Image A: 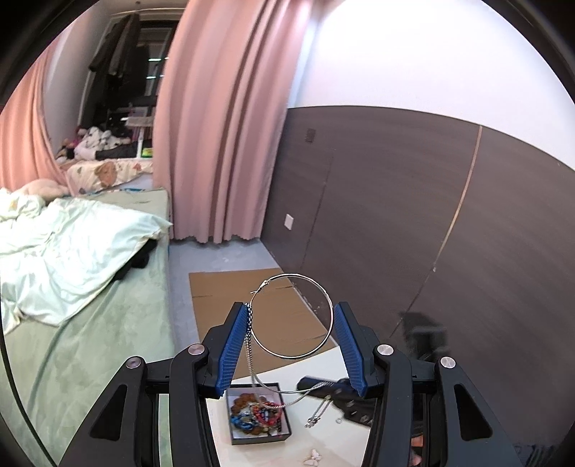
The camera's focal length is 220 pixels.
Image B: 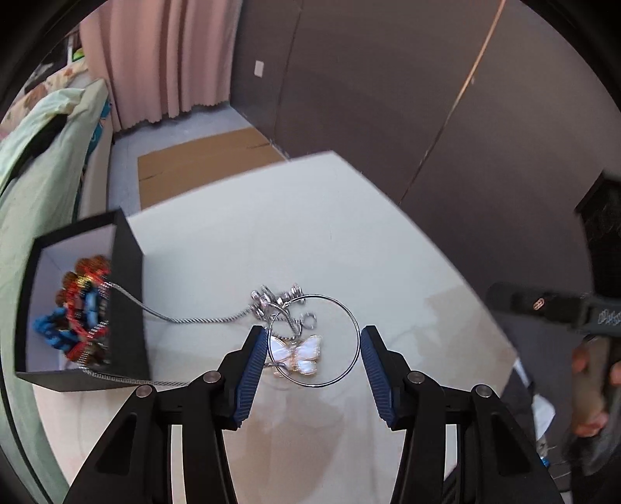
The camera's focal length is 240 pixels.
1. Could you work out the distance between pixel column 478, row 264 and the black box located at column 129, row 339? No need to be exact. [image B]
2ft
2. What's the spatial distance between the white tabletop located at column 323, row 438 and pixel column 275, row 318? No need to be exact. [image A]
3ft
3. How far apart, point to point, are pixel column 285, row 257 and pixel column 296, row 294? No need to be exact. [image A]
1ft
